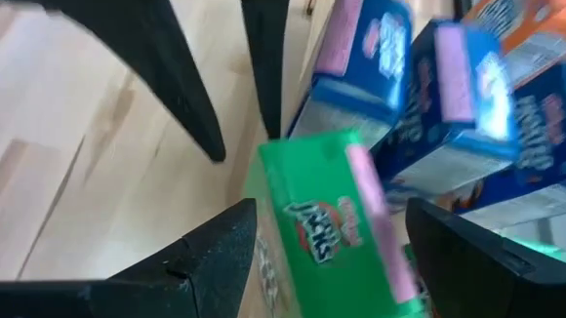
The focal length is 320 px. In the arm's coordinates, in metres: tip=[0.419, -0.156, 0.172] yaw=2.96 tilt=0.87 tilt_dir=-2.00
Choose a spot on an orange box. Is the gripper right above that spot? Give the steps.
Orange box: pixel (544, 20)
Going straight down, the gripper lands at: (340, 215)
Offset right in the image ≈ 0.146 m
Offset up in the image ≈ 0.142 m
Image right, in the arm's axes = (cos(yaw), sin(yaw)) = (cos(2.96), sin(2.96)) = (-0.984, 0.181)
Image up, in the arm's axes = (-sin(yaw), cos(yaw)) = (-0.181, -0.984)
Move = offset right × image right + offset up × image up = 0.146 × (-0.984, 0.181) + 0.142 × (-0.181, -0.984) = (-0.169, -0.113) m
Goal = tip + move = (0.419, -0.156) + (-0.169, -0.113) = (0.250, -0.269) m
Distance to move = √((-0.169)² + (-0.113)²) = 0.203 m
Lined up (within 0.02 m)? 0.203 ≥ 0.02, so no
